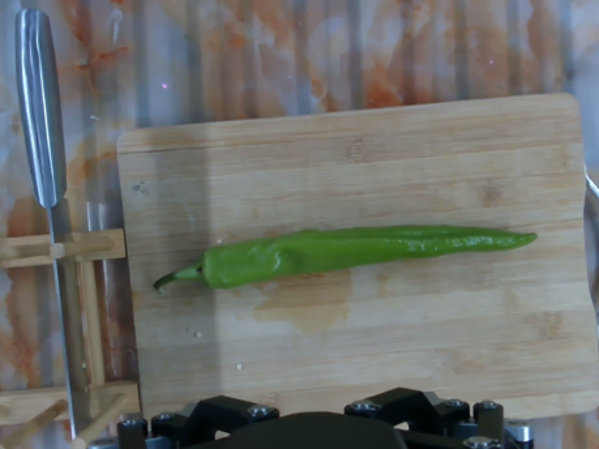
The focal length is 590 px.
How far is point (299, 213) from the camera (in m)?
0.431
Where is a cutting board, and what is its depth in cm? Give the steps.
Position in the image: (466, 325)
Opposite edges: (132, 287), (584, 253)
Span in the image = sqrt((584 - 132)^2 + (287 - 253)^2) = 453 px
Physical span: about 33.3 cm
Distance = focal length * physical span / span in the image = 590 * 33.3 / 453 = 43.4 cm
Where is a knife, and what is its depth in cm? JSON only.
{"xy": [38, 84], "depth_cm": 34.3}
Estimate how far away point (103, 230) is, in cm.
43.3
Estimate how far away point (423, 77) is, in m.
0.448
